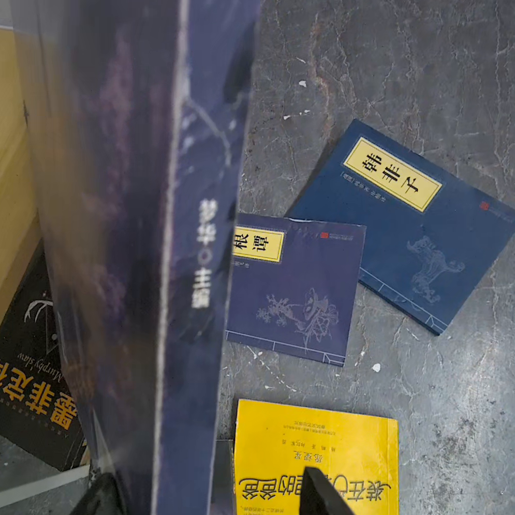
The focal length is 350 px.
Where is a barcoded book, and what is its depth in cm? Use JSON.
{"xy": [440, 229], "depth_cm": 33.9}
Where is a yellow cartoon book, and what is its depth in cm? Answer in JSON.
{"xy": [288, 438], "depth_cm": 32.0}
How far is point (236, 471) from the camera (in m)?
0.325
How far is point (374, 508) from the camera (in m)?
0.295
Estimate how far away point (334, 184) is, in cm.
37.0
